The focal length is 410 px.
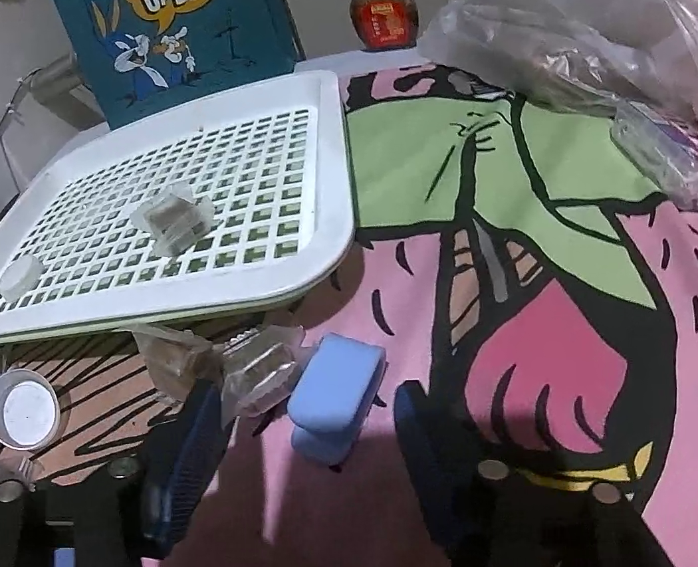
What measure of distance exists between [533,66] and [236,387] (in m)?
0.292

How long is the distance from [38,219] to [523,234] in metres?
0.398

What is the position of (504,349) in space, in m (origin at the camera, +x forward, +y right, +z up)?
(0.143, 0.058, -0.024)

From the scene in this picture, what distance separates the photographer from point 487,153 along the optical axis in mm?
232

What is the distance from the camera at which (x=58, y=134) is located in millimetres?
534

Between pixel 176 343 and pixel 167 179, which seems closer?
pixel 176 343

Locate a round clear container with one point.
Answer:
(26, 413)

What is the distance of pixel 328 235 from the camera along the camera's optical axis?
15.5cm

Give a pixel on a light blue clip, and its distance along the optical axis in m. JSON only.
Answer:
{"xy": [336, 403], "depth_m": 0.119}

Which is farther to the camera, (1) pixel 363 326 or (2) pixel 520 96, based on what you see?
(2) pixel 520 96

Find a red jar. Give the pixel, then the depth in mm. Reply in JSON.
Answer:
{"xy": [385, 12], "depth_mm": 405}

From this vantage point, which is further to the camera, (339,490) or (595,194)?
(595,194)

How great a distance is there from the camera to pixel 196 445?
87 millimetres

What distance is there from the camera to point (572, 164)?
210 millimetres

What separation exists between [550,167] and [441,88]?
0.487 feet

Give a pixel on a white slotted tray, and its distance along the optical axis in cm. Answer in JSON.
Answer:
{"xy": [329, 157], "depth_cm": 19.7}

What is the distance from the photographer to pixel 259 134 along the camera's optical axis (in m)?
0.298

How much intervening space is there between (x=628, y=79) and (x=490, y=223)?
163 mm

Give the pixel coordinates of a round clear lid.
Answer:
(21,276)

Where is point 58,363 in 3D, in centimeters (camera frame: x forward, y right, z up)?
(18.4, -16.1, -4.6)

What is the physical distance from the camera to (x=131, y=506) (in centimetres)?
6.4

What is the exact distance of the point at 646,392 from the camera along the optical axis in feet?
0.384
